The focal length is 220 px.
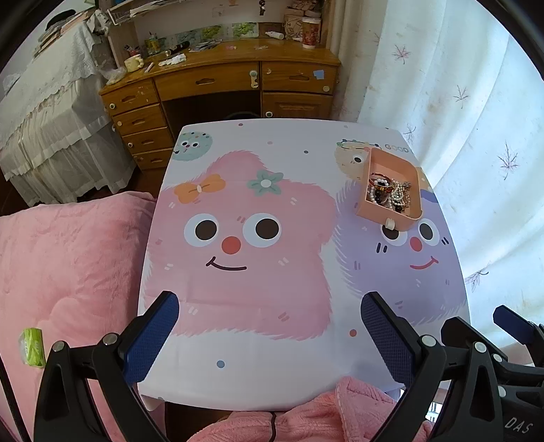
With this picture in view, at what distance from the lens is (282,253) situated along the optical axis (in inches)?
14.46

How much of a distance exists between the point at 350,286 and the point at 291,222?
0.155 meters

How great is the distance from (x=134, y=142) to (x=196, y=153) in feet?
2.926

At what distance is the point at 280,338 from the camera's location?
0.296 m

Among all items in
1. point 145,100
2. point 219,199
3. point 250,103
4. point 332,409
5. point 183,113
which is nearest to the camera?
point 332,409

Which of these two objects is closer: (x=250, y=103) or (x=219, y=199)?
(x=219, y=199)

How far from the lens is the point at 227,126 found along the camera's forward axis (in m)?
0.546

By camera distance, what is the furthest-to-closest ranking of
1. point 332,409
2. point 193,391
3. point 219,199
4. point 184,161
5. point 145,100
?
point 145,100 → point 184,161 → point 219,199 → point 193,391 → point 332,409

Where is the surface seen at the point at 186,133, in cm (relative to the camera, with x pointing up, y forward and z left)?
(24.5, 53.6, 23.4)

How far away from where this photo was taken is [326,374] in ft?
0.872

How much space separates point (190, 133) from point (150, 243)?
32.9cm

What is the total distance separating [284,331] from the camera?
0.302 m

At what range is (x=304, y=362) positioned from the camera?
0.906 ft

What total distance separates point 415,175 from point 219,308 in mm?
499

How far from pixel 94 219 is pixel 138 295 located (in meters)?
0.297

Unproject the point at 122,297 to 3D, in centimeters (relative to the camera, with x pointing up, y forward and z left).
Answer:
(-20.8, 47.1, 41.7)

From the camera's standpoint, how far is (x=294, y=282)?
0.342 metres

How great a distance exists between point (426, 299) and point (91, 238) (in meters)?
0.892

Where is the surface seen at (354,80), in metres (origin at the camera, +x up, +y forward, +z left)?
(0.541, 0.661, -0.317)

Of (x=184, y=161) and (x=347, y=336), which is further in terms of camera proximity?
(x=184, y=161)

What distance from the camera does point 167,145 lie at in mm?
1105

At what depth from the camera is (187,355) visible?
0.277 m

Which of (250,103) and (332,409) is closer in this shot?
(332,409)
